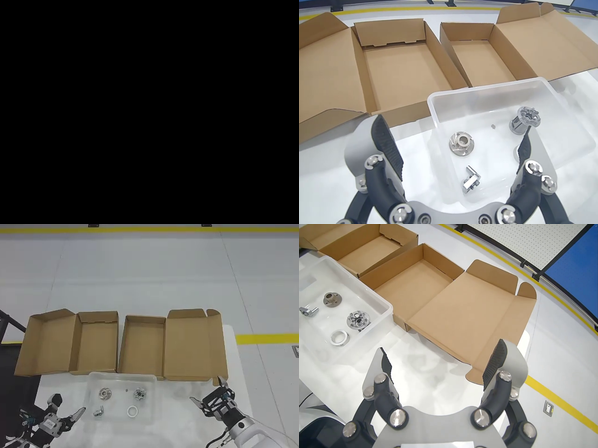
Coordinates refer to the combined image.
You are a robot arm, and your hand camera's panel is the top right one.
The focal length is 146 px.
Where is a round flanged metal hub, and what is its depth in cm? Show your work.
Pixel: (462, 143)
Opposite edges: (461, 132), (461, 156)
Size in pixels = 156 - 132 = 24 px
True size: about 5.4 cm
Distance from the camera = focal length * true size / size in pixels = 146 * 5.4 / 24 = 32.9 cm
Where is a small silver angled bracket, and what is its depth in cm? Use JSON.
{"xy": [470, 180], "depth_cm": 28.0}
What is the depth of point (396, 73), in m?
0.41
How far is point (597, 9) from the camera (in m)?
2.95
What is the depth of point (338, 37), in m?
0.37
